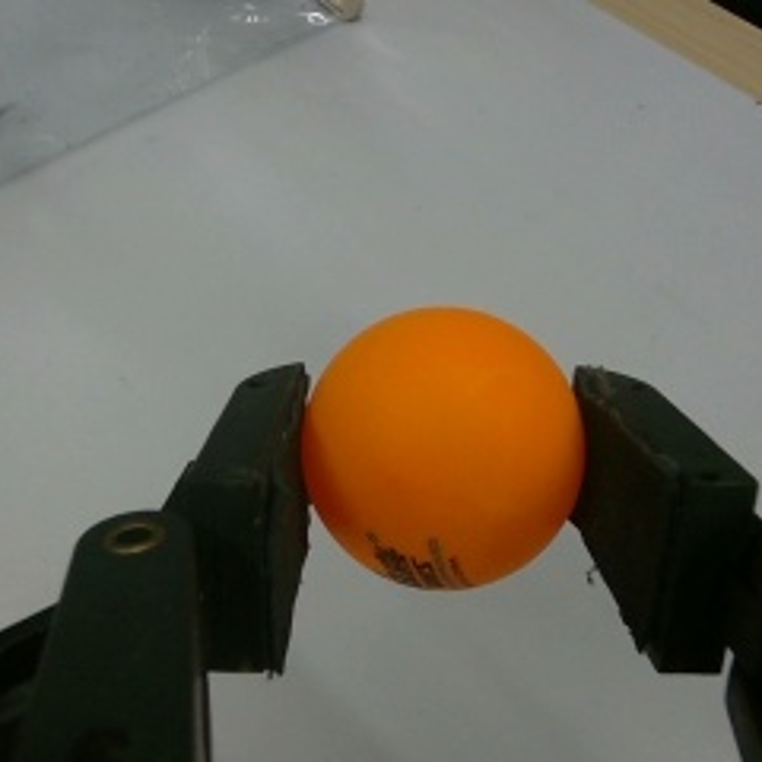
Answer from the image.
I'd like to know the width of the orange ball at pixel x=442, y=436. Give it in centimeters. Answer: 3.3
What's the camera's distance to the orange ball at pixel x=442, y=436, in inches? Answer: 2.8
